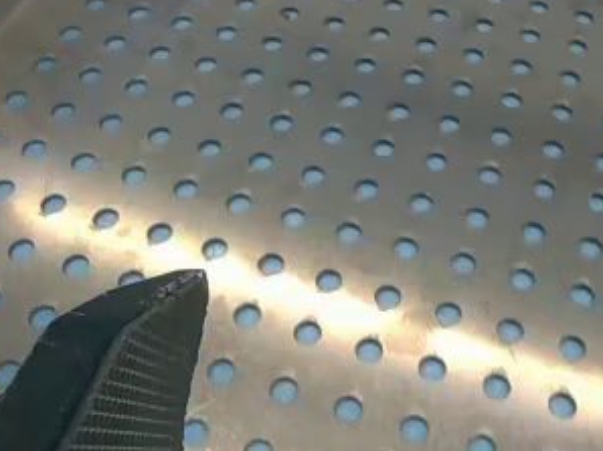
How far is it from the surface at (268, 397) over to the surface at (371, 377)? No need to be exact. -> 1 in
The surface at (233, 53) is how far from the camera? No need to be exact. -> 11 in
Where along the depth axis is the surface at (306, 128), counting from the camera? No need to be exact. -> 10 in
Along the viewing direction, how far away is the surface at (268, 397)? No need to be exact. -> 8 in
